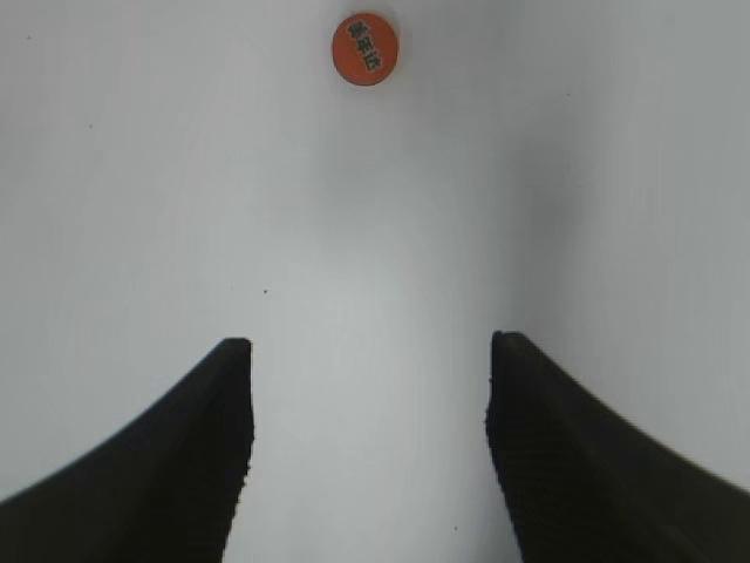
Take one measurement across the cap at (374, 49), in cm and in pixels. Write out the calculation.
Physical span ≈ 2.9 cm
Opposite edges: (332, 49), (399, 49)
Span in the image = 399 − 332 = 67 px
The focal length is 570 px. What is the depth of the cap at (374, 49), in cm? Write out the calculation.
Depth = focal length × physical span / span in the image = 570 × 2.9 / 67 = 24.7 cm
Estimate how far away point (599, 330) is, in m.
0.28
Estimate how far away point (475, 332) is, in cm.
27.8
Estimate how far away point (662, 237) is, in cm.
26.9
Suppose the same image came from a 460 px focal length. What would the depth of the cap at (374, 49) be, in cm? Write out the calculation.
Depth = focal length × physical span / span in the image = 460 × 2.9 / 67 = 19.9 cm
